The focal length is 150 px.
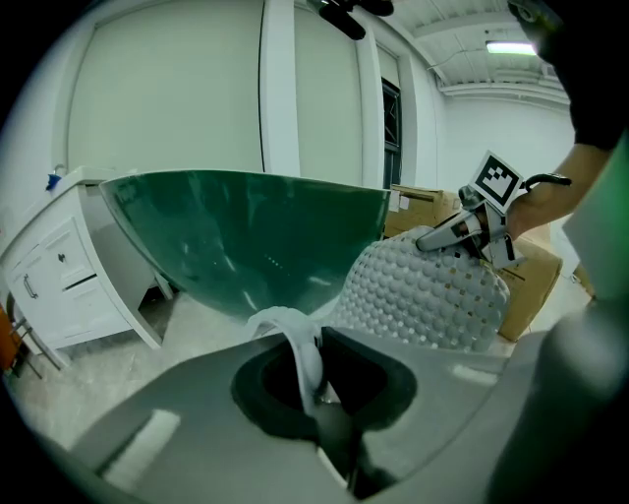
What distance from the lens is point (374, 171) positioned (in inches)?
49.95

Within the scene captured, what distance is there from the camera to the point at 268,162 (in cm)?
86.3

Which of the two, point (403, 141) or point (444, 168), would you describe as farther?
point (444, 168)

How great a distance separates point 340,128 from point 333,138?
0.427 ft

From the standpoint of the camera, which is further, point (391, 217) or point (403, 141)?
point (403, 141)

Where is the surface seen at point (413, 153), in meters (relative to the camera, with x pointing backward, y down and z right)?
(-1.508, -1.286, 1.253)

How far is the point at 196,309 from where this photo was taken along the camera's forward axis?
0.663 metres

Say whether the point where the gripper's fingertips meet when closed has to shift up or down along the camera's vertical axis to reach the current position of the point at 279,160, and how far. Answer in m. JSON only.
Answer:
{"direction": "up", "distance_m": 0.642}

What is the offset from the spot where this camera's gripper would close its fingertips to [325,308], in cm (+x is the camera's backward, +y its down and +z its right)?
(-57.9, 21.8, 3.7)

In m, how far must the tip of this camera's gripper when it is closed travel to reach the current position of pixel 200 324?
0.803

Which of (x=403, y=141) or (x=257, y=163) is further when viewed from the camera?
(x=403, y=141)

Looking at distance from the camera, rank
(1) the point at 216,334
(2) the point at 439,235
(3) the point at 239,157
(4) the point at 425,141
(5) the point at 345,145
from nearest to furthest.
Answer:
1. (2) the point at 439,235
2. (1) the point at 216,334
3. (3) the point at 239,157
4. (5) the point at 345,145
5. (4) the point at 425,141

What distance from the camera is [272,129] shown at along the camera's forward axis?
2.461ft

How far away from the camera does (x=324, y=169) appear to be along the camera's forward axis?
1.155 m

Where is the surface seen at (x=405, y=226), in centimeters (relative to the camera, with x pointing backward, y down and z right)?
(-111.5, -21.1, 73.8)

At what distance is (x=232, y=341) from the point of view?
51.9cm

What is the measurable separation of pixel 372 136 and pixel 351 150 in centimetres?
25.6

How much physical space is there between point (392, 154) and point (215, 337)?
250.5 cm

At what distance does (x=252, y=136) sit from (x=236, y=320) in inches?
44.45

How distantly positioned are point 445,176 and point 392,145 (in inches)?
59.47

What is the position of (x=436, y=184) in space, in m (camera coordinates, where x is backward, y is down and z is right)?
(-1.970, -1.144, 2.030)

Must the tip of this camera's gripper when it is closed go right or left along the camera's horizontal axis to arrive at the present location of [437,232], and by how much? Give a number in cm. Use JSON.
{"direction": "right", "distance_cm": 18.0}

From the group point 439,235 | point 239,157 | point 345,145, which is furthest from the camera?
point 345,145

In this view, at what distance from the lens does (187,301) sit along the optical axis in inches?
27.92

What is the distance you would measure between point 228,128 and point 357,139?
1103mm

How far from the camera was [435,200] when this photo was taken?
828 millimetres

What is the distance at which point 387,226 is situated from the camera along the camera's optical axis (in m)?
1.277
